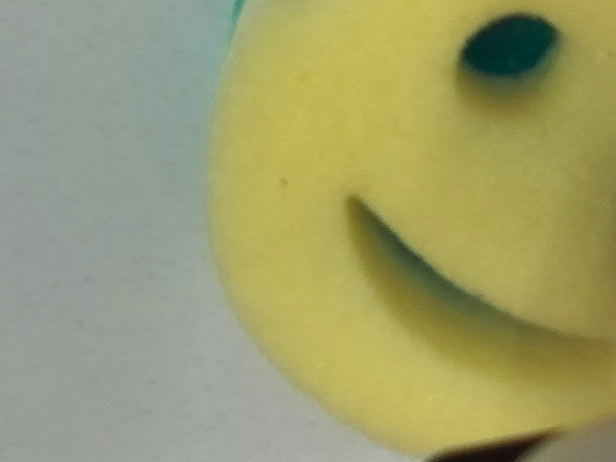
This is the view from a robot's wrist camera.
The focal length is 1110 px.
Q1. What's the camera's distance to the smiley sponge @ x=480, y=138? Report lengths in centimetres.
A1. 14.8

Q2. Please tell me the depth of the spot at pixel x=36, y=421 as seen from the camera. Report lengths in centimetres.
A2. 21.0

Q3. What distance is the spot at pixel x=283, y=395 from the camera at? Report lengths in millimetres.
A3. 217

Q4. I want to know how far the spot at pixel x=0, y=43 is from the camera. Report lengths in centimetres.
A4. 17.2

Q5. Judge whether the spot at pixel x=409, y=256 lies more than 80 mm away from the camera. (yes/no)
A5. yes

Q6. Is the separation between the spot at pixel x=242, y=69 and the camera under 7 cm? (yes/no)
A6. no

